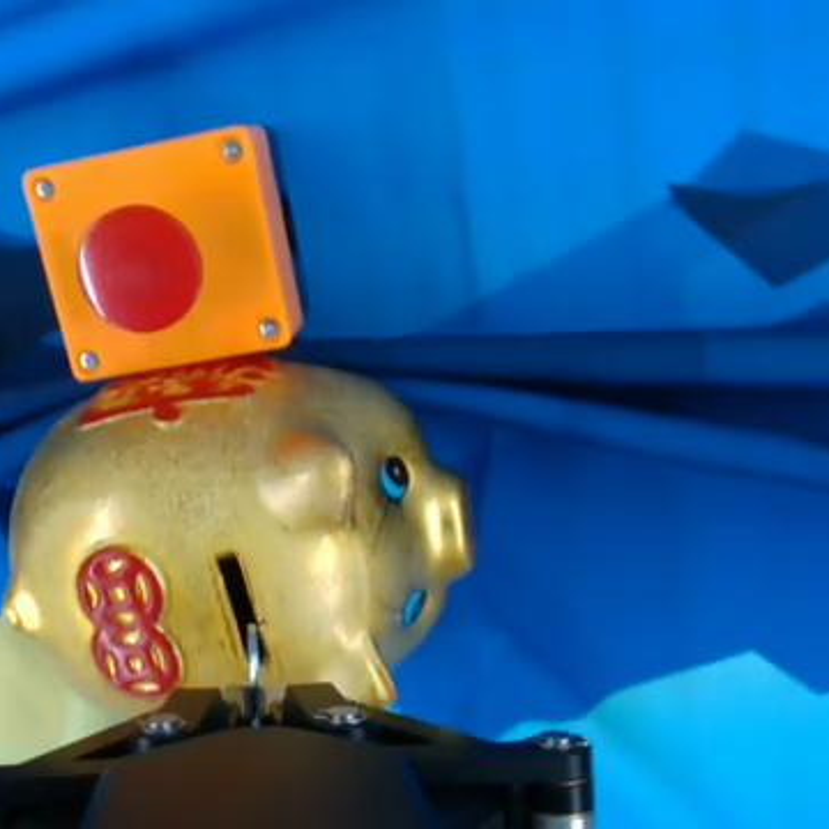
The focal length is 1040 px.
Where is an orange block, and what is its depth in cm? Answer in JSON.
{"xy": [155, 215], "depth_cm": 31.9}
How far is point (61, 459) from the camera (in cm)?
34.0
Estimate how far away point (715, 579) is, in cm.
41.4
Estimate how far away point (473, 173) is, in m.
0.385
